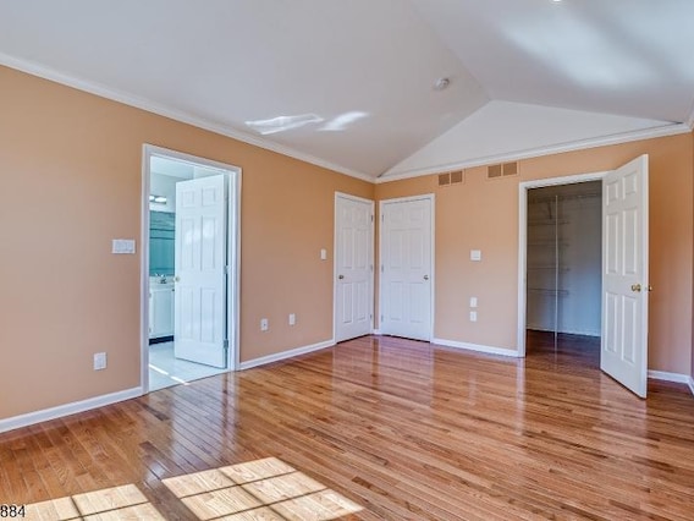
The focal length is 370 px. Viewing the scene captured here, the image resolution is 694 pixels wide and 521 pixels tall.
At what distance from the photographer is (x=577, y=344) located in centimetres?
517

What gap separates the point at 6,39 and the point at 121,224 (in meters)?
1.33

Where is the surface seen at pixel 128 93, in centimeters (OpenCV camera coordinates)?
(-177, -136, 304)

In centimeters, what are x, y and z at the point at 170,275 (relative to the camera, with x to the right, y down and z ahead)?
(-259, 22, 547)

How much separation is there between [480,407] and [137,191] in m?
3.34

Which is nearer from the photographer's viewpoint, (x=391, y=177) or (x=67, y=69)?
(x=67, y=69)

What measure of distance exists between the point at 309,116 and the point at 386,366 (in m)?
2.81

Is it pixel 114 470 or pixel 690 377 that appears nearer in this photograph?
pixel 114 470

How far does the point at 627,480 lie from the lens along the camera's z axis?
6.41 ft

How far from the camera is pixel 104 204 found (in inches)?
116

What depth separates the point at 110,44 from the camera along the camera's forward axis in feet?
8.42

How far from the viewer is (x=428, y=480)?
197 centimetres

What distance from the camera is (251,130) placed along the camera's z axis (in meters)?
3.93

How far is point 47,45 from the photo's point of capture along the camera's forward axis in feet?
8.10

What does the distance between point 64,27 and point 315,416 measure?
309cm

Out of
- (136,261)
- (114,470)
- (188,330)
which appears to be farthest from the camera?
(188,330)

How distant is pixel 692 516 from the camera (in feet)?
5.47

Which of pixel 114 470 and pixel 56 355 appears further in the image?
pixel 56 355

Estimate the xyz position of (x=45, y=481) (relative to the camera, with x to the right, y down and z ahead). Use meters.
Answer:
(-1.58, 1.15, 1.96)

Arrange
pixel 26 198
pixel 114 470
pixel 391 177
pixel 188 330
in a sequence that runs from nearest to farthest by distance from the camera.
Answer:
pixel 114 470
pixel 26 198
pixel 188 330
pixel 391 177

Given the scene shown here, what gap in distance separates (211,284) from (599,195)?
5830 millimetres

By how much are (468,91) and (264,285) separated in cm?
319

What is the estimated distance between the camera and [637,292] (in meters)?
3.15
